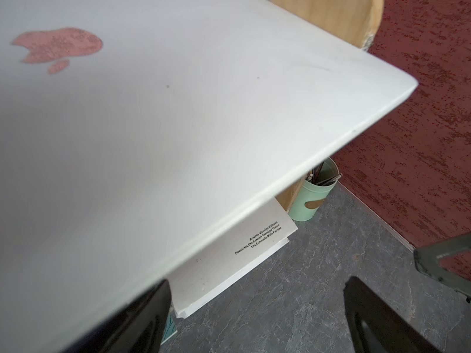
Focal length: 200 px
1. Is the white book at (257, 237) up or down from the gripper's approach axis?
Move down.
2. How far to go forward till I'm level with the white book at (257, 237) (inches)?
4.8 inches more.
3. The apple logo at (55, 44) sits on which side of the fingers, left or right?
Left, that's it.
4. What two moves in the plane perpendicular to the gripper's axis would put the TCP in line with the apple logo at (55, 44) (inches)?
Go 4.7 inches left and 3.9 inches up.
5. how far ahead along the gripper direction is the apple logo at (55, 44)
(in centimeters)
7.4 centimeters in the pointing direction.
